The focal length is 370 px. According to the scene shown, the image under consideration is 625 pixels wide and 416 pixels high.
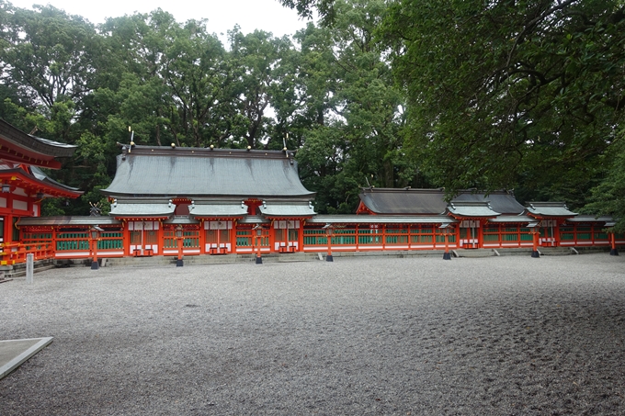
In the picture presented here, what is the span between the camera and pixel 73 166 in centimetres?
2945

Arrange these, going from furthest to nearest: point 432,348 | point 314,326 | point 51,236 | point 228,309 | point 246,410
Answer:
1. point 51,236
2. point 228,309
3. point 314,326
4. point 432,348
5. point 246,410

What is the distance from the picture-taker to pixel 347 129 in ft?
89.7

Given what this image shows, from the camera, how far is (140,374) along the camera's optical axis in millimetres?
4309

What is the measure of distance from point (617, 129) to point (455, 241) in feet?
49.8

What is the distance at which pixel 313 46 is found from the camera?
32656mm

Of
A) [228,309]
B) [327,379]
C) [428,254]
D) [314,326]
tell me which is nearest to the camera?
[327,379]

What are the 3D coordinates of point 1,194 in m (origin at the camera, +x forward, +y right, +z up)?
(14.57, -12.30, 0.54)

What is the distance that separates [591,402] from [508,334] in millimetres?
2097

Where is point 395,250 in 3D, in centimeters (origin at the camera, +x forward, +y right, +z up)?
(2039, 460, -234)

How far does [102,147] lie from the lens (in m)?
28.4

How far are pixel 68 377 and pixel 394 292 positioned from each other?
7089mm

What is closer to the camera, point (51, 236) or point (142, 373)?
point (142, 373)

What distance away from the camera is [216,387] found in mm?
3902

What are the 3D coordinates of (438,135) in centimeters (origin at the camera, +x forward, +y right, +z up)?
(770, 264, 152)

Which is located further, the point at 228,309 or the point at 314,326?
the point at 228,309

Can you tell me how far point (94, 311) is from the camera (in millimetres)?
7535

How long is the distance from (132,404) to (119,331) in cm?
296

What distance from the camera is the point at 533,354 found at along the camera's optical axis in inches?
185

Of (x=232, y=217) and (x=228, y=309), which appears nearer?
(x=228, y=309)

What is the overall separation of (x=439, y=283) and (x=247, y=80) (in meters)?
28.4

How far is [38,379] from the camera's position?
4215mm

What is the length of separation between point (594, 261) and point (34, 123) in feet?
117
